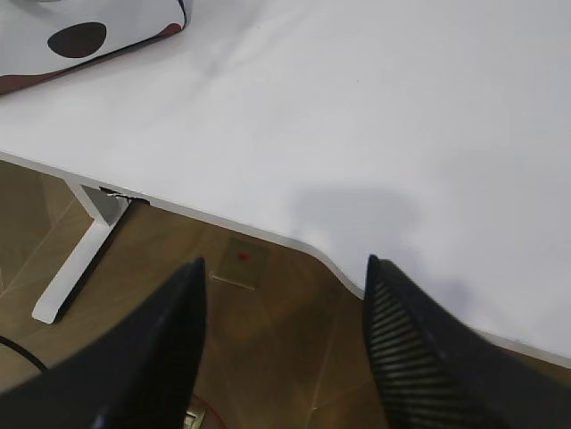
<question>Please tell me the depth of pixel 80,69 as seen from the camera. (Unit: inches) A rough figure will do.</question>
<answer>That's 18 in.</answer>
<question>Which is further off, pixel 310,324 or pixel 425,169?</question>
<answer>Pixel 310,324 is further.</answer>
<question>Let me know the depth of pixel 108,251. (Unit: inches) A rough figure will do.</question>
<answer>Around 51 in.</answer>
<question>Tell me how far it is between pixel 310,324 and the white table leg at 79,258. (Unit: inches) A rough figure will do.</question>
<answer>26 in or so.</answer>
<question>Give me the depth of the white table leg at 79,258. (Unit: inches) A rough figure will do.</question>
<answer>About 49 in.</answer>
